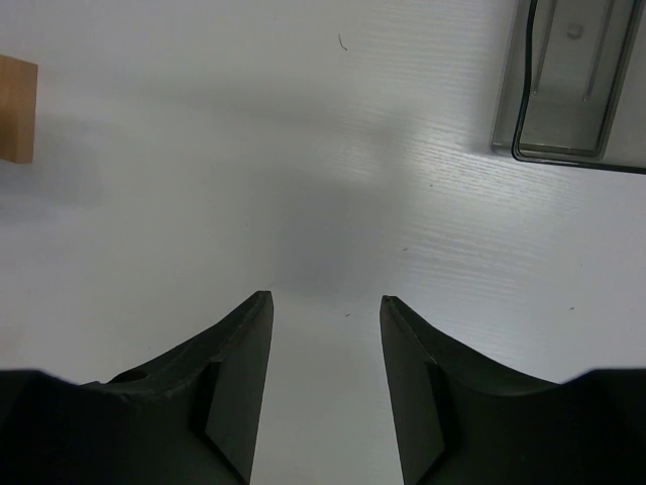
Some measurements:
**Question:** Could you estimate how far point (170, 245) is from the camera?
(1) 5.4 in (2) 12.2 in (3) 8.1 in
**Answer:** 2

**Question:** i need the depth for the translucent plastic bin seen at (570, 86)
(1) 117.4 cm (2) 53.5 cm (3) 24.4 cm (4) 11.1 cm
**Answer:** 3

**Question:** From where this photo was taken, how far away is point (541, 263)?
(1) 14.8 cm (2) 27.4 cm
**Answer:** 2

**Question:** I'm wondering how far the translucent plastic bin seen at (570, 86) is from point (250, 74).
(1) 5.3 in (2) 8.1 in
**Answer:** 2

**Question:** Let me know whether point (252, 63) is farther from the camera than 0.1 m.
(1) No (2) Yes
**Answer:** 2

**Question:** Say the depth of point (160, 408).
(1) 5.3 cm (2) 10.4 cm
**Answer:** 1

